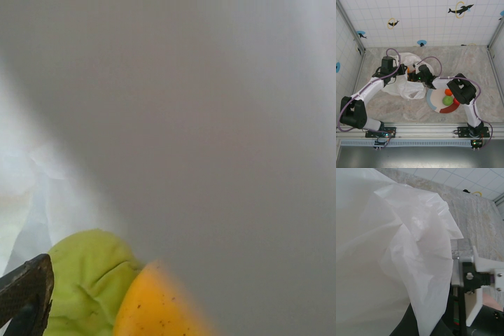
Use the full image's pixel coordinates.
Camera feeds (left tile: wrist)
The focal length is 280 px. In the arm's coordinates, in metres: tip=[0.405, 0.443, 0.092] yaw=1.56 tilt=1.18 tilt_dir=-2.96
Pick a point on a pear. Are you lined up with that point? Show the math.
Pear: at (85, 280)
Spot straight below the gripper: (235, 313)
Gap right in the image ≈ -0.061 m
Gap up in the image ≈ 0.010 m
Image right, in the arm's axes = (cos(yaw), sin(yaw)) = (cos(1.56), sin(1.56)) = (0.011, 1.000)
Image up, in the arm's axes = (-sin(yaw), cos(yaw)) = (-1.000, 0.011)
Move = gap right × image right + gap up × image up = -0.061 × (0.011, 1.000) + 0.010 × (-1.000, 0.011) = (-0.011, -0.061) m
New position = tip + move = (0.405, 0.443) + (-0.011, -0.061) = (0.394, 0.382) m
Length of the move = √((-0.011)² + (-0.061)²) = 0.062 m
Lined up (within 0.02 m)? 0.062 ≥ 0.02, so no
